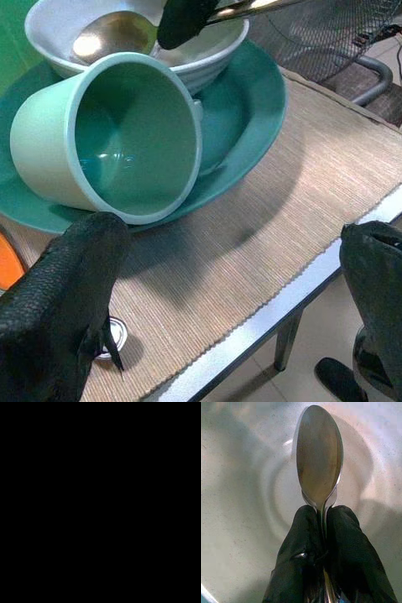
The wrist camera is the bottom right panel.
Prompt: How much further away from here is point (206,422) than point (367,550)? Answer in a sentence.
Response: Subtracting the depth of point (367,550) from that of point (206,422) gives 0.038 meters.

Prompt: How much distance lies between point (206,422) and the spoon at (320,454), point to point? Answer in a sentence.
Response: distance from point (206,422) to the spoon at (320,454) is roughly 0.069 meters

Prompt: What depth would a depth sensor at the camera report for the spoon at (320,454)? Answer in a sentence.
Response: The spoon at (320,454) lies at roughly 0.103 meters from the camera.

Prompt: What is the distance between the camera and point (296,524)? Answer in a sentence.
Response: Relative to the camera, point (296,524) sits at a depth of 0.082 meters.

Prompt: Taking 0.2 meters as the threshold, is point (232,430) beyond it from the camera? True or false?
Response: false

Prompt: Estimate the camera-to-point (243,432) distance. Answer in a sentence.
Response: Looking through the camera, point (243,432) is about 0.113 meters away.

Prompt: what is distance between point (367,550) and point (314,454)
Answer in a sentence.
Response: Going straight from point (367,550) to point (314,454) covers 0.065 meters.

